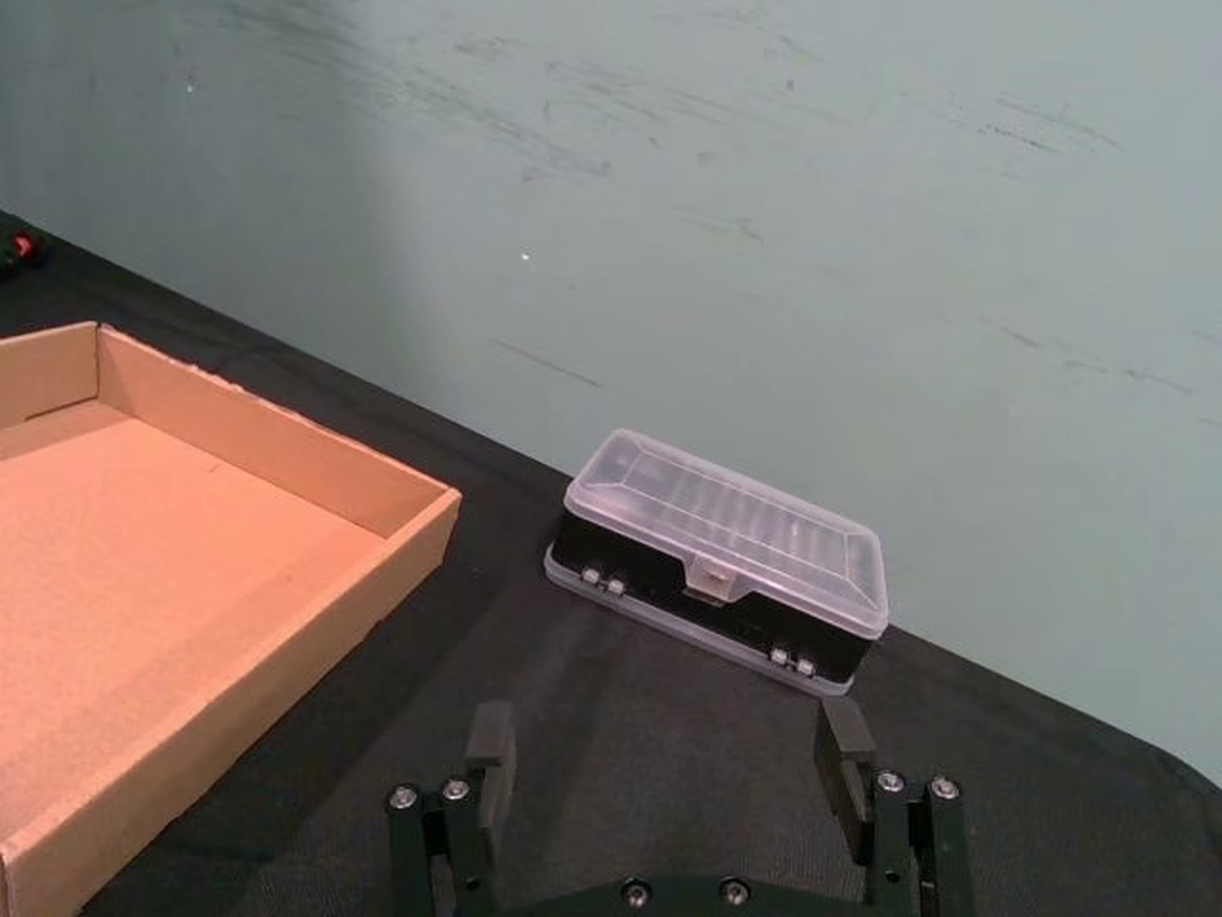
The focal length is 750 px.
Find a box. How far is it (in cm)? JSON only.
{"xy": [760, 577], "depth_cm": 33.3}
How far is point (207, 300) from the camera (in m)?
0.861
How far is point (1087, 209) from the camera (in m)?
0.545
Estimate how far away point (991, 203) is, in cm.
56.5
